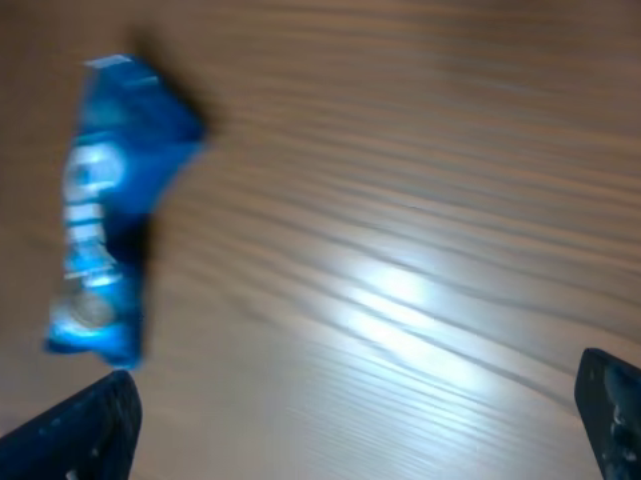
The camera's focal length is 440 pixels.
To line the gripper up with the blue packet at <139, 138>, it needs to move 3.8 inches to the left.
To be level with the blue packet at <139, 138>, the gripper must still advance 5.1 inches.
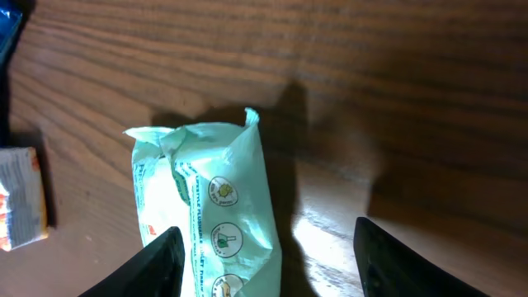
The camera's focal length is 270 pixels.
To line the gripper up with the packet at <202, 190>, it needs to move 0.8 inches to the left.
To be level with the packet at <202, 190>, the gripper must still advance 0.3 inches.
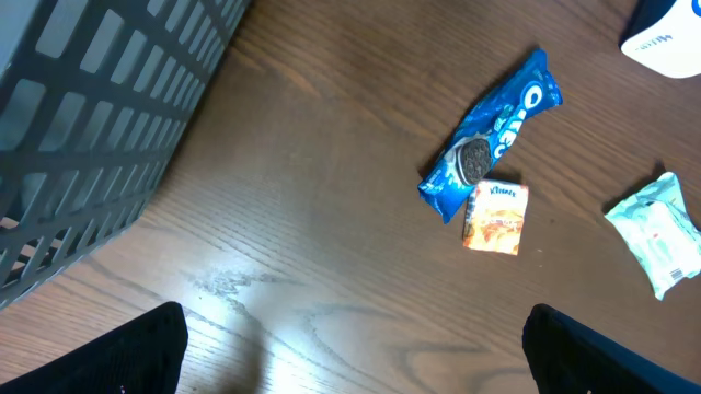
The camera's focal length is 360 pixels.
To line the gripper up with the packet at <527, 96>, it needs to move 6.6 inches to the right.
To be level with the packet at <527, 96>, the gripper must still advance 10.8 inches.
